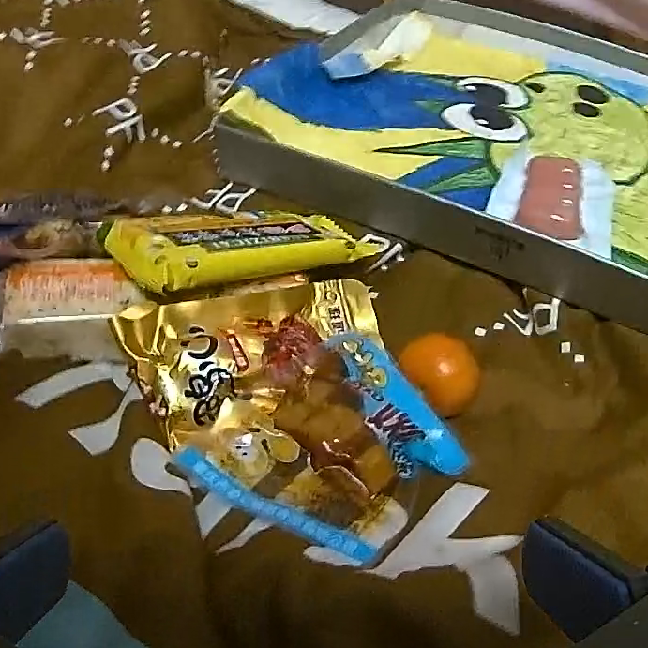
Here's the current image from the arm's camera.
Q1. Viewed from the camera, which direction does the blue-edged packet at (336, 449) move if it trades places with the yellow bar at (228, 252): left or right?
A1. Left

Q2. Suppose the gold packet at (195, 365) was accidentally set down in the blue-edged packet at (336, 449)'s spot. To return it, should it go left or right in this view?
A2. Left

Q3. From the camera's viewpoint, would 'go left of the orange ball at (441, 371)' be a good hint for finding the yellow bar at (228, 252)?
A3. Yes

